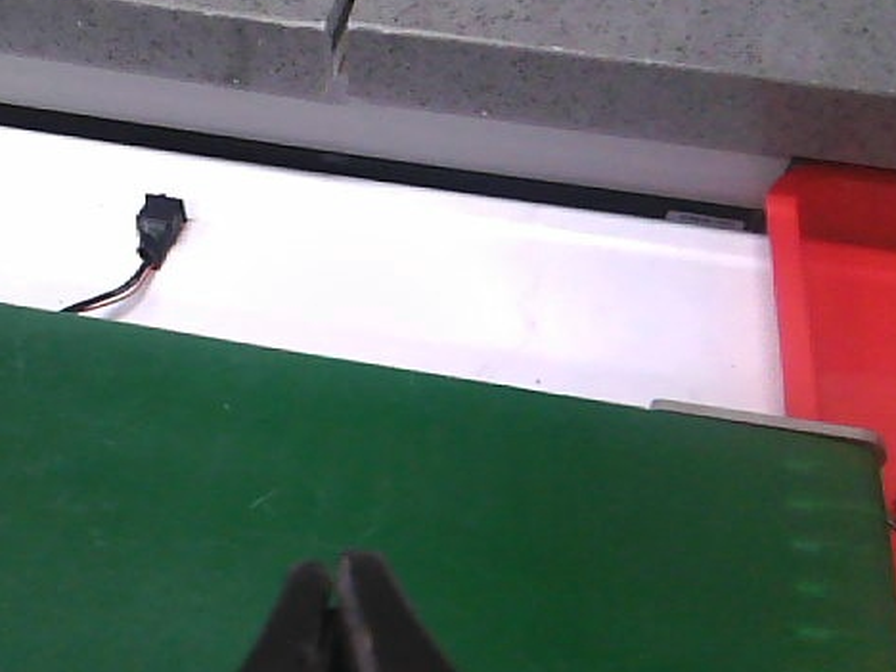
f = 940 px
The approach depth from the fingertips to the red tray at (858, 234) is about 36.6 centimeters.
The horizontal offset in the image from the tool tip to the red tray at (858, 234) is 25.5 centimeters right.
